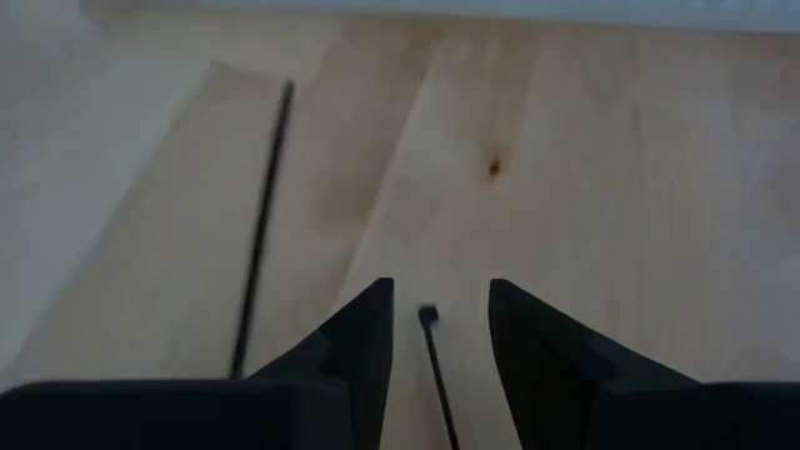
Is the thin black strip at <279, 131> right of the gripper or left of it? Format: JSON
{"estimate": "left"}
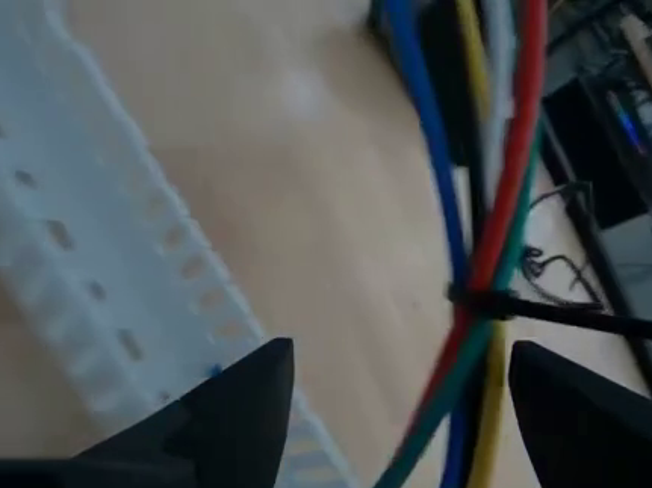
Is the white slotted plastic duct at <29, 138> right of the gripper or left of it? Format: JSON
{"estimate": "left"}
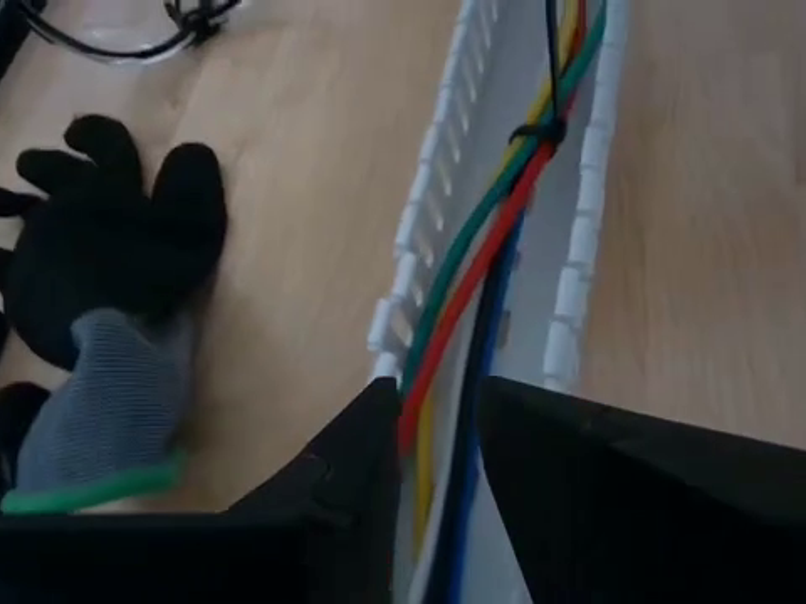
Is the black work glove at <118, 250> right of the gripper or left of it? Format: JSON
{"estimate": "left"}
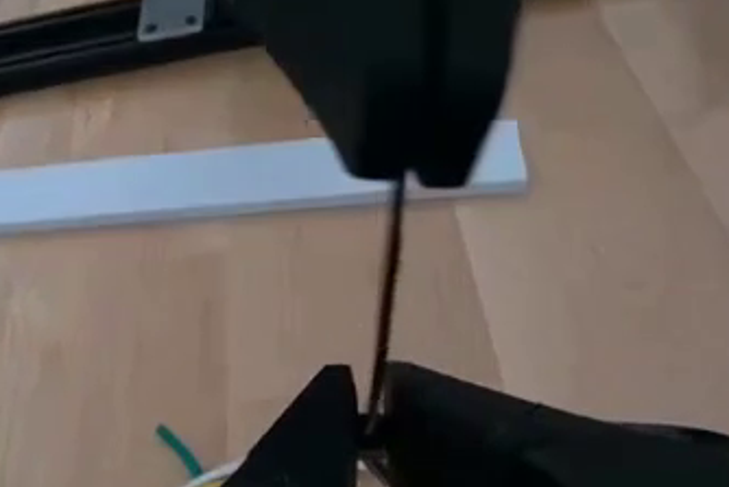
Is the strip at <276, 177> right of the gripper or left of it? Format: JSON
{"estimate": "left"}
